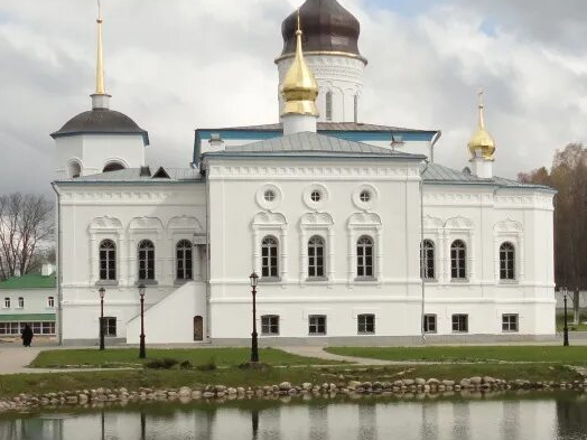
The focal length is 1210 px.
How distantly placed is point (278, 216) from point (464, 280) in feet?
29.3

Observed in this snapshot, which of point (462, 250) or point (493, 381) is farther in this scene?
point (462, 250)

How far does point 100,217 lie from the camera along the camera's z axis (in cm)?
5351

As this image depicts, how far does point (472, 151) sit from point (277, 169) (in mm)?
11459

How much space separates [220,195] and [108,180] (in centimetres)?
586

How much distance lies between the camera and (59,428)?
2572cm

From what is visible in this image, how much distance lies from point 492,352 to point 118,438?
20953mm

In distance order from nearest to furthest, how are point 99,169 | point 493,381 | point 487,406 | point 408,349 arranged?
1. point 487,406
2. point 493,381
3. point 408,349
4. point 99,169

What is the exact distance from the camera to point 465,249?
5362 cm

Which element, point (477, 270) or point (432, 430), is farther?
point (477, 270)

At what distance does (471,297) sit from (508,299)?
74.5 inches

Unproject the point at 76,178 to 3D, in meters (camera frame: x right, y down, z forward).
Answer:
(-9.71, -1.82, 55.38)

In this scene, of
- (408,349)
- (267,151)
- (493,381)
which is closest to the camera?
(493,381)

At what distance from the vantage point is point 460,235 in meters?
53.6

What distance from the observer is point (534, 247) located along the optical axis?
54.2 m

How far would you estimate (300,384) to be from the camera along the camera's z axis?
111 feet

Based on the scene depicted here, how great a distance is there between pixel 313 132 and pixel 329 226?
6.03 m

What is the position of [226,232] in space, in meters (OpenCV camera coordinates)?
(-2.74, 0.53, 50.39)

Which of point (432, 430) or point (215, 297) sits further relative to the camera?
point (215, 297)

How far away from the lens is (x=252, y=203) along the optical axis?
2001 inches

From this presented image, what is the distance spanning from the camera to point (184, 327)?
1963 inches

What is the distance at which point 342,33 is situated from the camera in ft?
203

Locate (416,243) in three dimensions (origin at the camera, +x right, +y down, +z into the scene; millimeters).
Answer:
(5174, 989, 50871)
